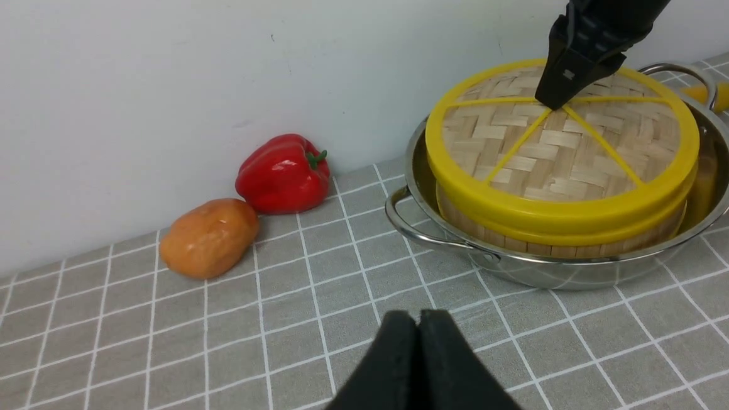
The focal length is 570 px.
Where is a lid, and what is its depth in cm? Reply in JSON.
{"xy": [570, 175], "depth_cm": 42.5}
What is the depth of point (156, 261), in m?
0.555
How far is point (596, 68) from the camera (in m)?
0.414
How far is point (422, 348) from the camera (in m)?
0.099
